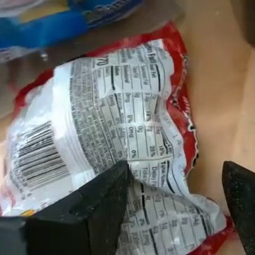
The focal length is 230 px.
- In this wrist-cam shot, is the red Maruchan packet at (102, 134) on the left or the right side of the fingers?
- left
